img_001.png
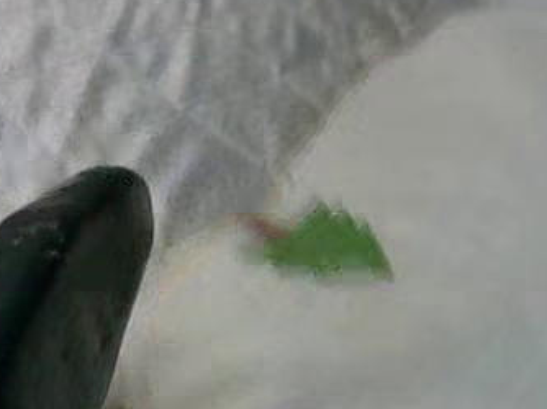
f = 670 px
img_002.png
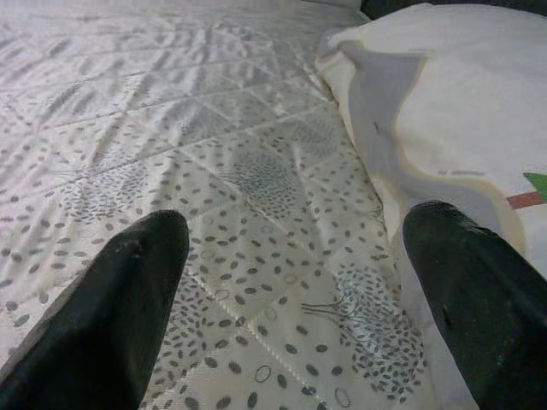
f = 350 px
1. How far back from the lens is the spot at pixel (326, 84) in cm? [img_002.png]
That's 62.0 cm.
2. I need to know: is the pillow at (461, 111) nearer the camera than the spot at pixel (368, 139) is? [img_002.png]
Yes
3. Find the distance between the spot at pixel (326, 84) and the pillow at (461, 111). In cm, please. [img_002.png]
Estimated: 37.2 cm.
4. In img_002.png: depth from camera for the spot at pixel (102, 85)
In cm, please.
Somewhere near 46.7 cm.
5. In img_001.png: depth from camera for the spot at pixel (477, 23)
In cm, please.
It's about 33.0 cm away.
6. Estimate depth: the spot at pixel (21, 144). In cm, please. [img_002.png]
34.3 cm, roughly.
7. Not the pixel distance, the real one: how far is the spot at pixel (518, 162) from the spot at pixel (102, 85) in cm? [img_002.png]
About 47.8 cm apart.
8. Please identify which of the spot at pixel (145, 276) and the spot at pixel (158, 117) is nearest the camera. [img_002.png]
The closer one is the spot at pixel (145, 276).
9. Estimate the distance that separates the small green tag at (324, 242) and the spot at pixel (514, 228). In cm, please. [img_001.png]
Close to 6.3 cm.
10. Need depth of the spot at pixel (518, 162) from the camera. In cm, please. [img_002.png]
Close to 22.4 cm.
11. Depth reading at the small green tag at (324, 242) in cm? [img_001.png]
It's about 22.7 cm away.
